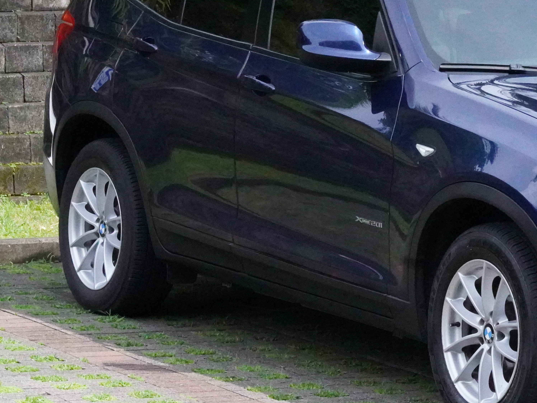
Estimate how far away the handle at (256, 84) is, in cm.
1179.0
